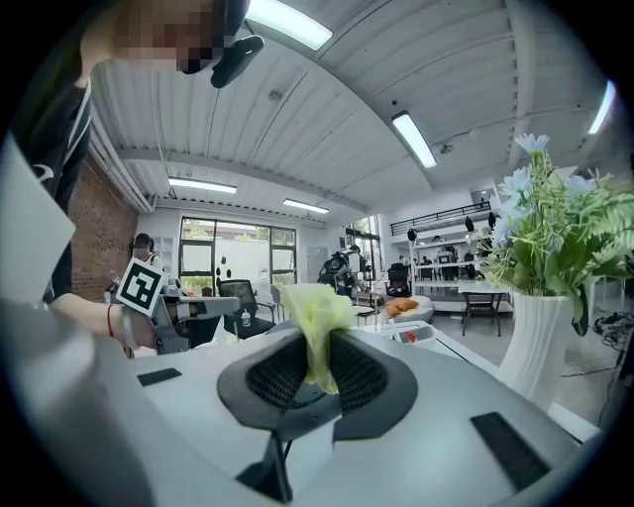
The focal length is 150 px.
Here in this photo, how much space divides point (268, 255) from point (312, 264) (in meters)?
1.40

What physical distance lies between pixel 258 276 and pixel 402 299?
386.1 centimetres

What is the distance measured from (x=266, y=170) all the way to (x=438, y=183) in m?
3.74

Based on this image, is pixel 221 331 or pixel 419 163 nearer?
pixel 419 163

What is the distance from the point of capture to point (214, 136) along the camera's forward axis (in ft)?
4.87

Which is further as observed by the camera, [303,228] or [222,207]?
[303,228]

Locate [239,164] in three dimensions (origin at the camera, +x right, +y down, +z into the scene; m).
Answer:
(-1.377, -1.530, 2.152)

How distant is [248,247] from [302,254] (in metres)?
1.69

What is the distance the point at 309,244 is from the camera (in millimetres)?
4930

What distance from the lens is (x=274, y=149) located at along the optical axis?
1952 millimetres

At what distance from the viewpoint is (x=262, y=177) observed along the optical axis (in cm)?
240.8

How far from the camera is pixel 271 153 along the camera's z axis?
2.05 meters

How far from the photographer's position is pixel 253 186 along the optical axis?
2932 mm

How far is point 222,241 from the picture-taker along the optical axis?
3757 mm

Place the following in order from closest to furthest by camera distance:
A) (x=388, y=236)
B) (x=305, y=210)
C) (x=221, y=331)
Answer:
(x=221, y=331)
(x=305, y=210)
(x=388, y=236)

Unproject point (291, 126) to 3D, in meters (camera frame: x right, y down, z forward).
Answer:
(-0.365, -1.663, 1.574)

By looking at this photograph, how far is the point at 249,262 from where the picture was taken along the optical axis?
4171mm
